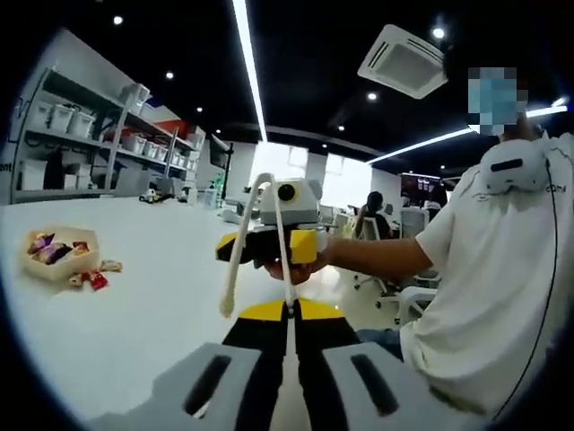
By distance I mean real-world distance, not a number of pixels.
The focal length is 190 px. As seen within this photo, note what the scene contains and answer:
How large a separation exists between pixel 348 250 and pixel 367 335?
247 millimetres

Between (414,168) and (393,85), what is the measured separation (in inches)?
163.28

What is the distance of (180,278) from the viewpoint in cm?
25.2

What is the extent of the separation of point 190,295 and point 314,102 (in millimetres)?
3997

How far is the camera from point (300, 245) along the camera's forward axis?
132mm

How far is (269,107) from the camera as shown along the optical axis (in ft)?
12.575

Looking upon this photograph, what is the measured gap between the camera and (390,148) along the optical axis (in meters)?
4.655

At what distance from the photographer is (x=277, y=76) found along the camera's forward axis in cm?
261.3

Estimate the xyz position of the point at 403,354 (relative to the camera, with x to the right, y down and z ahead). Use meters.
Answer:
(0.223, 0.273, 0.247)

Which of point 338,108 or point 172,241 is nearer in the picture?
point 172,241

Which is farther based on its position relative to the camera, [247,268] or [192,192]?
[192,192]

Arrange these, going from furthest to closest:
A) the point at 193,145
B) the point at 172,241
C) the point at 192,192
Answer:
the point at 193,145 → the point at 192,192 → the point at 172,241

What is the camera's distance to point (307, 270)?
0.254 m

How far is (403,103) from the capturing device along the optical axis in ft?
8.126

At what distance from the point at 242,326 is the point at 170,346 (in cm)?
12.1

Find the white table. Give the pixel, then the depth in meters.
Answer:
(143, 305), 0.156 meters

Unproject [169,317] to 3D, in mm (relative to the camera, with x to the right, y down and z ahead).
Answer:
(-136, 115, 159)

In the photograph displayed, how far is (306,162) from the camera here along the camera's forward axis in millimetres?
5775

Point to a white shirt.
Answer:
(484,287)
